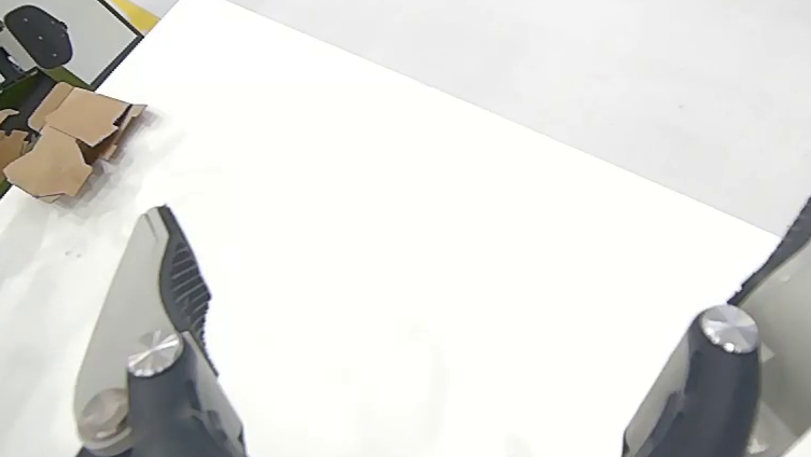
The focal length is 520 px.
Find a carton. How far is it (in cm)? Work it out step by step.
Pixel: (72, 147)
Opposite edges: (31, 195), (100, 95)
Apparent size = sqrt((100 - 31)^2 + (195 - 95)^2) = 121 px
Real size: about 14.0 cm
Distance = focal length * real size / apparent size = 520 * 14.0 / 121 = 60.2 cm
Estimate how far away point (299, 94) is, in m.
0.537
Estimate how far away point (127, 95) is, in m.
0.648
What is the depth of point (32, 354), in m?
0.498
